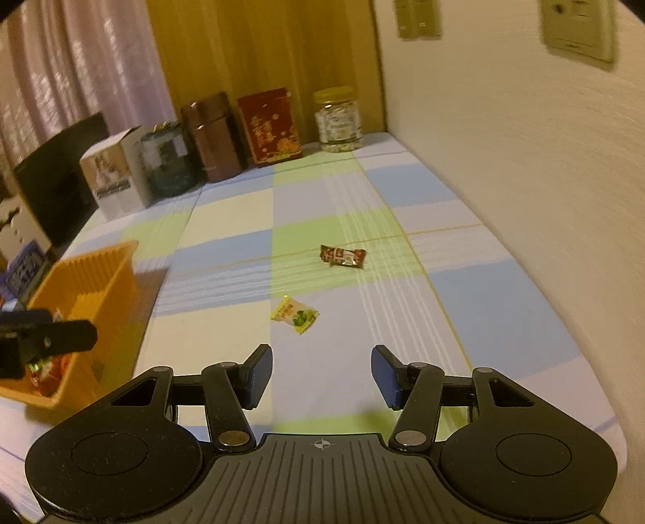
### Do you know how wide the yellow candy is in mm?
28

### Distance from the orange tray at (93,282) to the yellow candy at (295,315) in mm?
366

